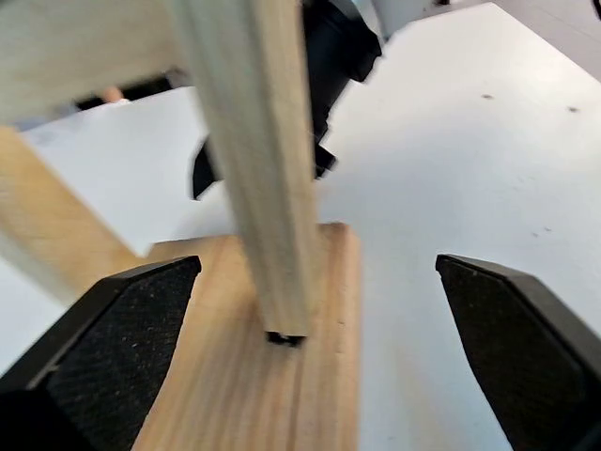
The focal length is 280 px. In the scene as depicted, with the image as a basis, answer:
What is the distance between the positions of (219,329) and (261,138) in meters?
0.105

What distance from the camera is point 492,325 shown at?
0.070 metres

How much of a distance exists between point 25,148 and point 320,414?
19.0 cm

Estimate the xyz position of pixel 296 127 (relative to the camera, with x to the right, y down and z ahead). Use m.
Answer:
(-0.004, -0.034, 0.082)

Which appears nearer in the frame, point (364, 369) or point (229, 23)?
point (229, 23)

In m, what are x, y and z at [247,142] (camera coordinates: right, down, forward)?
(-0.016, -0.027, 0.076)

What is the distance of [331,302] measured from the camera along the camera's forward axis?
136 millimetres

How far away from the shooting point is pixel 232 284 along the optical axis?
6.38 inches

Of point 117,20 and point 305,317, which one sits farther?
point 305,317

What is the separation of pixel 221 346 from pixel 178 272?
0.064 metres

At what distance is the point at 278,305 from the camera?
4.67 inches

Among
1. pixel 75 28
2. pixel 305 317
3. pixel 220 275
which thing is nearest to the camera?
pixel 75 28

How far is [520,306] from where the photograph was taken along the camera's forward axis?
61 mm

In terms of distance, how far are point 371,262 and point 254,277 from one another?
0.083m

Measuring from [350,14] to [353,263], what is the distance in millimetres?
152

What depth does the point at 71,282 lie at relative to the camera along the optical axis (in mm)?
153

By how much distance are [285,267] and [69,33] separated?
9.7cm

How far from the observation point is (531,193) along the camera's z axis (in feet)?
0.574

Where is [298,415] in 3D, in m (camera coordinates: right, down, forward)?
(-0.004, 0.066, 0.109)

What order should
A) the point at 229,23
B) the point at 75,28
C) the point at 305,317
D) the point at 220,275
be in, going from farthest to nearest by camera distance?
the point at 220,275, the point at 305,317, the point at 75,28, the point at 229,23

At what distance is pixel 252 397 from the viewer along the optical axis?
0.118m

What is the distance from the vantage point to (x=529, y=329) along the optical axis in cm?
5.9

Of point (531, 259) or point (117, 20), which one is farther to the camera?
point (531, 259)
